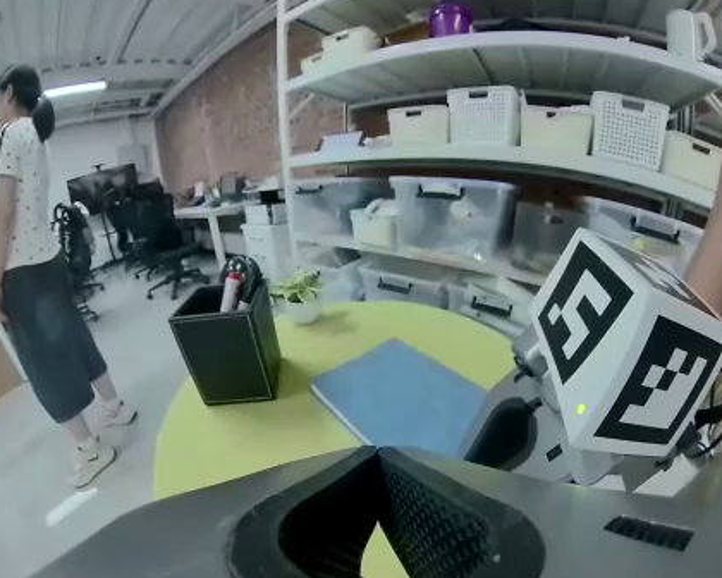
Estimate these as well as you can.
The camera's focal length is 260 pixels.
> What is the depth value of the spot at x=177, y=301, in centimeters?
roughly 222.7 cm
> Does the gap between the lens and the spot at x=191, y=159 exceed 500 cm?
no
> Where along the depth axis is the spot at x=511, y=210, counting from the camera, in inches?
roughly 38.1 in
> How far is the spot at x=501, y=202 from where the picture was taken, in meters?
roughly 0.811 m
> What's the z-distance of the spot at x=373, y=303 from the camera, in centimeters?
roughly 52.2 cm
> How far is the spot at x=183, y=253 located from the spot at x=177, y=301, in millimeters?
roughly 488 mm
